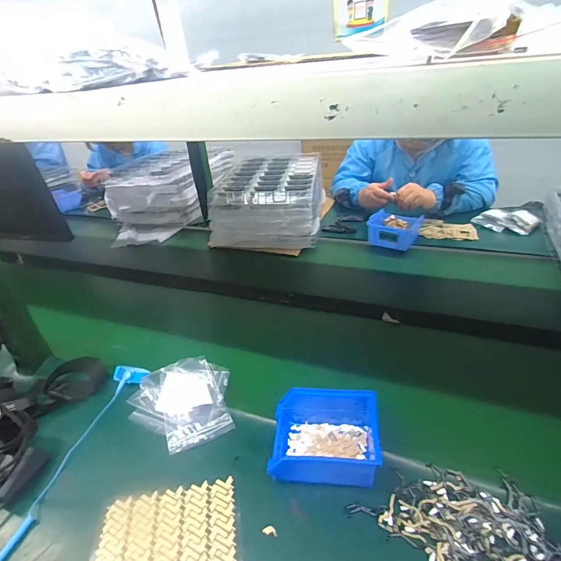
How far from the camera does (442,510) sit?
0.44 metres

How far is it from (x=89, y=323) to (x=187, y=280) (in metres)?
0.24

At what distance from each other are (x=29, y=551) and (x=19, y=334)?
0.34 meters

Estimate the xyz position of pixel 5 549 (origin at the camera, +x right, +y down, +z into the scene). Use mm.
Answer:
(-333, 325, 446)

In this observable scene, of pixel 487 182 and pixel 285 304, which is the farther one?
pixel 487 182

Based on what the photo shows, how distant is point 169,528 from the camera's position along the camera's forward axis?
0.45 meters

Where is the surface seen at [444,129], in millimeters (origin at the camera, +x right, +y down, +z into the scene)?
(124, -114, 278)

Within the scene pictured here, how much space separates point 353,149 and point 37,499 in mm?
1249

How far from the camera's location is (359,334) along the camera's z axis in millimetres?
796

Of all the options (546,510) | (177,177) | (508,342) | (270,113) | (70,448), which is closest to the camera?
(270,113)

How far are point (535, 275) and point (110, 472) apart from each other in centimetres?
98.0

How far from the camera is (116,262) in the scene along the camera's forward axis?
1.16 meters

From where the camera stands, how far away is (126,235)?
1196mm

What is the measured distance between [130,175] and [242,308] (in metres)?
0.68

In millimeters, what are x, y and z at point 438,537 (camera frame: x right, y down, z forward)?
(179, 292, 418)

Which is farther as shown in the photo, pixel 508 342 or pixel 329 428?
pixel 508 342

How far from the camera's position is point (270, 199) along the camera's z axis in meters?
0.96

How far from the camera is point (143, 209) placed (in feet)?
4.05

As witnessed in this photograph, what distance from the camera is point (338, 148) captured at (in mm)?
1946

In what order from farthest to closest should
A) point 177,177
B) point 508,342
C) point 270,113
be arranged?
1. point 177,177
2. point 508,342
3. point 270,113

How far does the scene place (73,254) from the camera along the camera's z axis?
3.773ft

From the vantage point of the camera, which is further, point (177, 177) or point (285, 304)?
point (177, 177)

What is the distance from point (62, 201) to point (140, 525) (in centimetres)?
140.7
